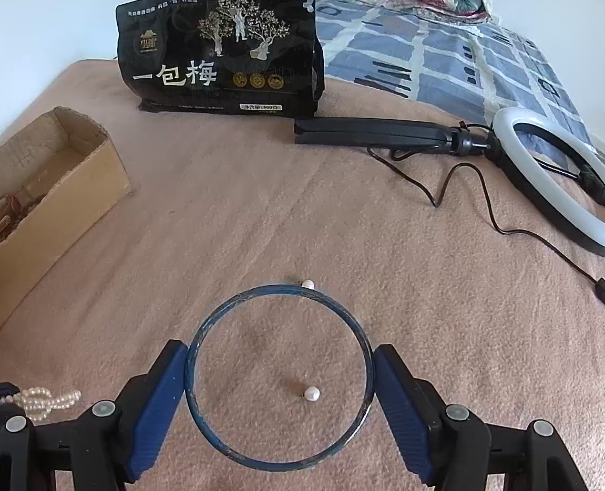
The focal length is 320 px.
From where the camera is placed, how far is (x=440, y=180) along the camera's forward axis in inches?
11.48

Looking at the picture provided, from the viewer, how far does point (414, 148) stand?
30.3 cm

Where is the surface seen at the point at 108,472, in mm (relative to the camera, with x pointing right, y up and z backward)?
(-41, -49, -47)

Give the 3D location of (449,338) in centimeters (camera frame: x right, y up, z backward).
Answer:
(10.4, -6.3, -20.3)

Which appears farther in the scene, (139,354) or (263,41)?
(263,41)

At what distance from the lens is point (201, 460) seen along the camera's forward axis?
0.153 m

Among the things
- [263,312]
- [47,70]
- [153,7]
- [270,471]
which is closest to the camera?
[270,471]

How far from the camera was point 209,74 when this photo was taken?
306 millimetres

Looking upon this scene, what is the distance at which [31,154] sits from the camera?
0.273 meters

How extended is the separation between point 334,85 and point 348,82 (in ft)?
0.082

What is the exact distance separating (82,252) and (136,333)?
0.100m

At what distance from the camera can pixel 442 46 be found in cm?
56.8

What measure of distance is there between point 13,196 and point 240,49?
0.945ft

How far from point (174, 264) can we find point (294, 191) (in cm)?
11.7

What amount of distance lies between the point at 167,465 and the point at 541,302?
30.7 cm

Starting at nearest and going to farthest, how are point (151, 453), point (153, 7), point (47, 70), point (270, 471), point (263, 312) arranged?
point (151, 453) → point (270, 471) → point (263, 312) → point (153, 7) → point (47, 70)

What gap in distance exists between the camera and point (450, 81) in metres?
0.460

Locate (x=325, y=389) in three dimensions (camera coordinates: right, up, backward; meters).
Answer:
(0.015, -0.087, -0.183)

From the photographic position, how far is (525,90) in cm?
50.4

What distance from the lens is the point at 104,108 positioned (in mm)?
364

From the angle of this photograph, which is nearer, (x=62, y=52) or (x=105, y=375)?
(x=105, y=375)

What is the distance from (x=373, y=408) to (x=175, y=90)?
37.0 cm

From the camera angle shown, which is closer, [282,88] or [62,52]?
[282,88]
